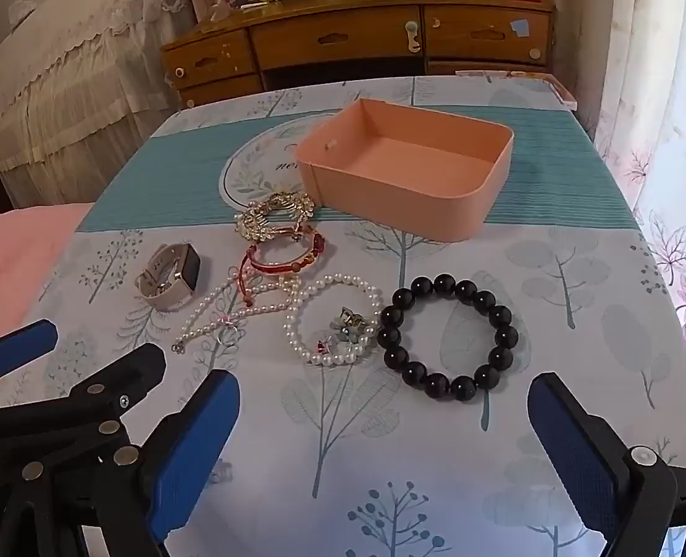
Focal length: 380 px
Checking: how far is pixel <89, 252> from my camera right now in cm?
39.0 centimeters
Is pixel <207, 193> nearer to the point the photo was taken from than pixel <270, 482>?
no
Range to pixel <502, 249> in cm?
27.4 centimeters
Could you estimate how far pixel <113, 504> is from the camera in cm?
5.5 centimeters
Please determine how far apart pixel <89, 252> and pixel <502, 249> are. Answer in cm.
45.1 centimeters
From this vantage point, how far off is pixel <57, 344> in cm?
30.5 centimeters
In this picture, how far from the camera is pixel <432, 425> in cm?
20.2 centimeters
